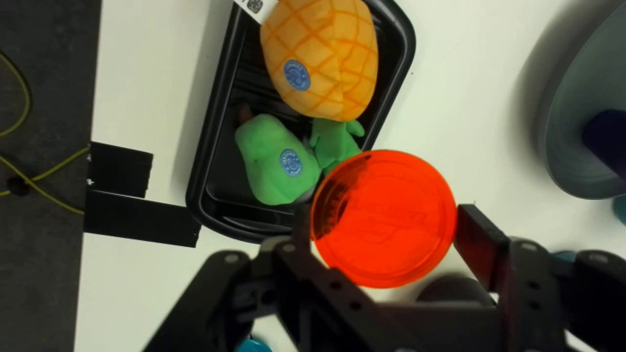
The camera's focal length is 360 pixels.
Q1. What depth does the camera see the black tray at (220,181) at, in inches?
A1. 13.8

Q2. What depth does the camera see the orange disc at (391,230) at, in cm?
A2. 16.3

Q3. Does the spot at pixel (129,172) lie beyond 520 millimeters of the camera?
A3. No.

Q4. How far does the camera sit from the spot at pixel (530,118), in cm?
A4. 40.6

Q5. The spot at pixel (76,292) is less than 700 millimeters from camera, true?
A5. No.

